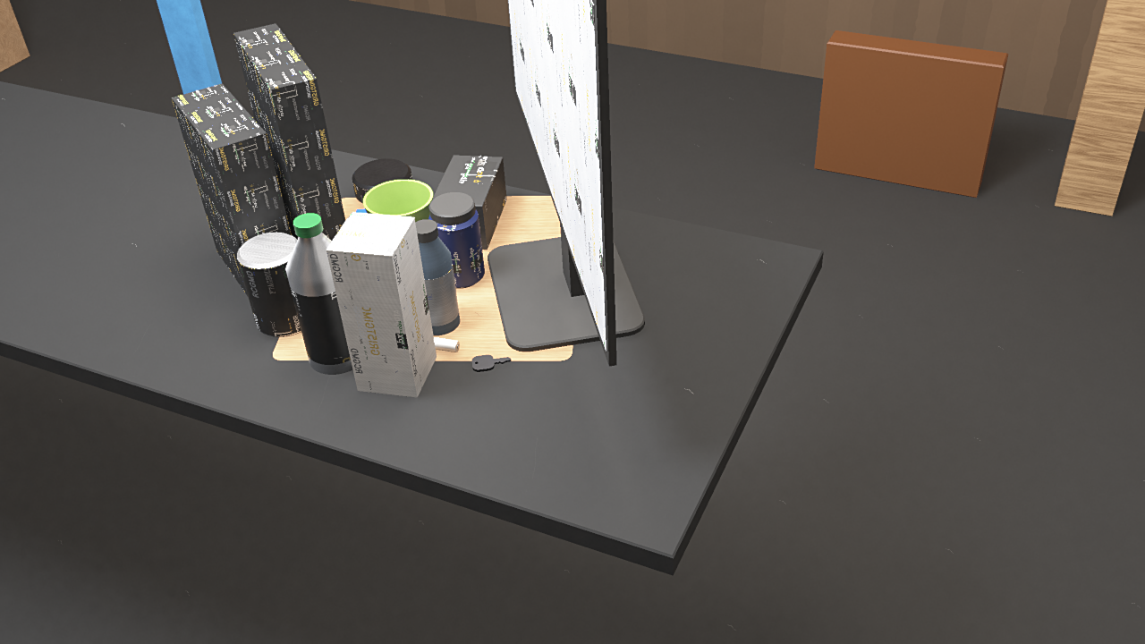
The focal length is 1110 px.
Q: Depth to the box at pixel (x=292, y=125), please. [metres] Format: JSON
A: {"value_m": 1.27}
Q: Report the depth difference of the spot at pixel (x=610, y=586) with respect to the can at pixel (x=269, y=283). [metres] Format: JSON
A: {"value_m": 0.70}
Q: What is the Euclidean distance between the can at pixel (x=269, y=283) and the box at pixel (x=292, y=125)? [metres] Format: JSON
A: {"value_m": 0.19}
Q: What's the range from the camera to the spot at pixel (x=498, y=216)? [metres] Format: JSON
A: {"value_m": 1.54}
